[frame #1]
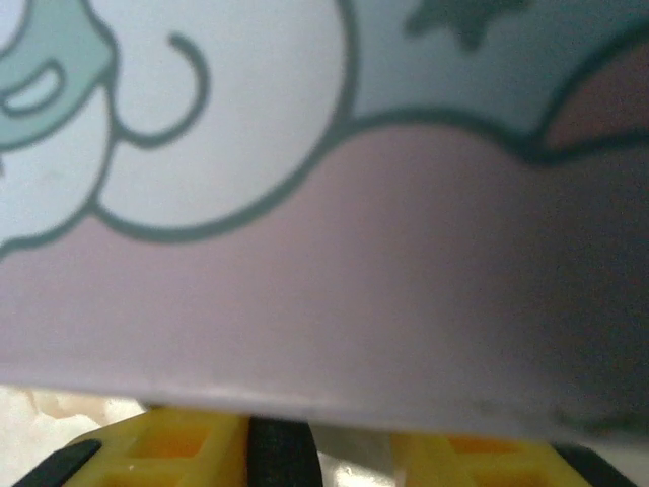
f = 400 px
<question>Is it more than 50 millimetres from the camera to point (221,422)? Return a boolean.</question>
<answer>true</answer>
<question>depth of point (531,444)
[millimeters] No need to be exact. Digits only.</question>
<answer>62</answer>
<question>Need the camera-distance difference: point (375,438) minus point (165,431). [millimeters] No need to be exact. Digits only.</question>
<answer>27</answer>
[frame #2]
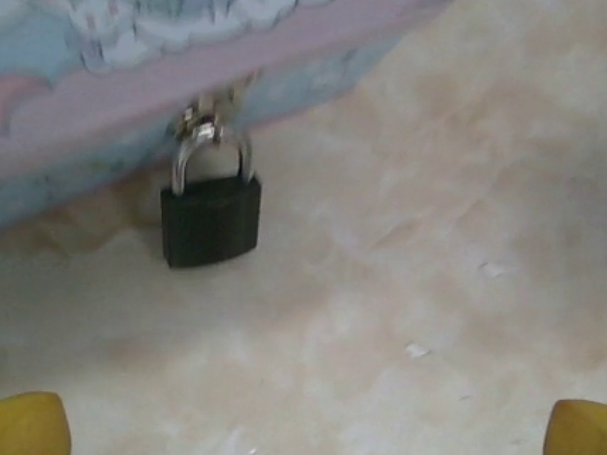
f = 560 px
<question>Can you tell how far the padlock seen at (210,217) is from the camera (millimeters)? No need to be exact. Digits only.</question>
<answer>175</answer>
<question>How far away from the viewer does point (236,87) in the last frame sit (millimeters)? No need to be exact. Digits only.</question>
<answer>142</answer>
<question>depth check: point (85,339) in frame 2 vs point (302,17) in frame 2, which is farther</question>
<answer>point (85,339) in frame 2</answer>
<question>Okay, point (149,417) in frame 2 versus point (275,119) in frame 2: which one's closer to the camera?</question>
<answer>point (149,417) in frame 2</answer>
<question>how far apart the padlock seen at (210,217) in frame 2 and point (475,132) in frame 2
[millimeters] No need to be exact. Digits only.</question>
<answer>136</answer>
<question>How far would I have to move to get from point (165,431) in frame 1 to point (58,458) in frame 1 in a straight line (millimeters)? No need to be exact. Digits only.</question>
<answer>16</answer>
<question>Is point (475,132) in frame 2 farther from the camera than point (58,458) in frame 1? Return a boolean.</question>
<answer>true</answer>
